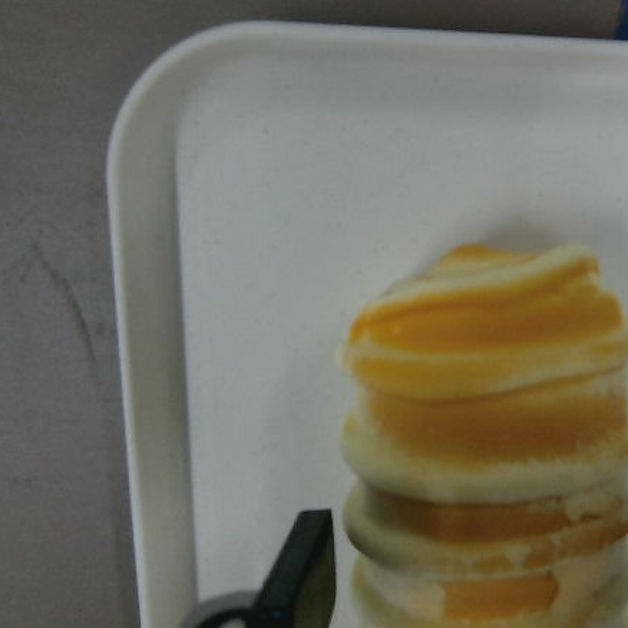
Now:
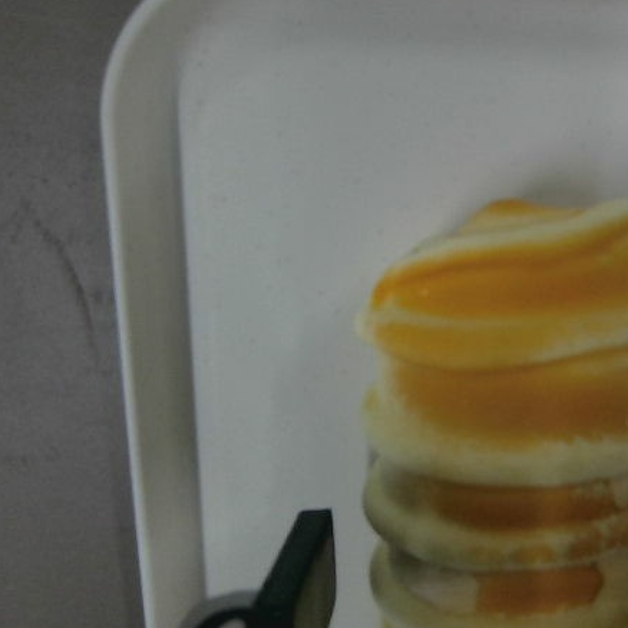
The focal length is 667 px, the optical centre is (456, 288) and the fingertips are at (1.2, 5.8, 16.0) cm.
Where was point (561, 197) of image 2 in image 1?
[522, 240]
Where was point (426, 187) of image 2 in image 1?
[400, 231]
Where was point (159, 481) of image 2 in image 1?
[156, 502]
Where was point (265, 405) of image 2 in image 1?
[254, 429]
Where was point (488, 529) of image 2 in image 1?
[453, 542]
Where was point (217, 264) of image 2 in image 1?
[210, 301]
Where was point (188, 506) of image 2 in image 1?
[183, 525]
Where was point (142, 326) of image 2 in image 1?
[142, 358]
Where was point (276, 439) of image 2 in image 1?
[263, 460]
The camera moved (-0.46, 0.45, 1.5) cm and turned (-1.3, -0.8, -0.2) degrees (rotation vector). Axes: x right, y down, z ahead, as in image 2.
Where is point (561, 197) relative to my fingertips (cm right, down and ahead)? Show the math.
Same point in image 1: (522, 240)
Lens distortion: small
With the camera's turn undone = (522, 240) rotated by (1.3, 0.8, 0.2) degrees = (532, 225)
Shift in x = 532 - 561 = -29 px
Pixels from centre = 532 - 456 = 76 px
Depth = (focal length × move right - pixels from centre × move ahead) / shift = (667 × (-0.46) - 76 × 1.5) / (-29) = (-306.82 - 114) / (-29) = -420.82 / (-29) = 14.5 cm
Right of the camera = (x - centre x) × depth / focal length = (561 - 456) × 14.5 / 667 = 2.3 cm
Down from the camera = (y - centre y) × depth / focal length = (197 - 288) × 14.5 / 667 = -2.0 cm
Offset = (right, down, depth) - fingertips = (2.3, -2.0, 14.5) - (1.2, 5.8, 16.0) = (1.1, -7.8, -1.5) cm
Between the fingers? no
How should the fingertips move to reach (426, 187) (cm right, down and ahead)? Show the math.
Same point in image 1: (400, 231)
Lens distortion: small
With the camera's turn undone = (400, 231) rotated by (1.3, 0.8, 0.2) degrees = (409, 216)
Shift in y = 216 - 187 = 29 px
Pixels from centre = 216 - 288 = -72 px
Depth = (focal length × move down - pixels from centre × move ahead) / shift = (667 × 0.45 - (-72) × 1.5) / 29 = (300.15 - (-108)) / 29 = 408.15 / 29 = 14.1 cm
Right of the camera = (x - centre x) × depth / focal length = (426 - 456) × 14.1 / 667 = -0.6 cm
Down from the camera = (y - centre y) × depth / focal length = (187 - 288) × 14.1 / 667 = -2.1 cm
Offset = (right, down, depth) - fingertips = (-0.6, -2.1, 14.1) - (1.2, 5.8, 16.0) = (-1.8, -7.9, -1.9) cm
Between the fingers? no
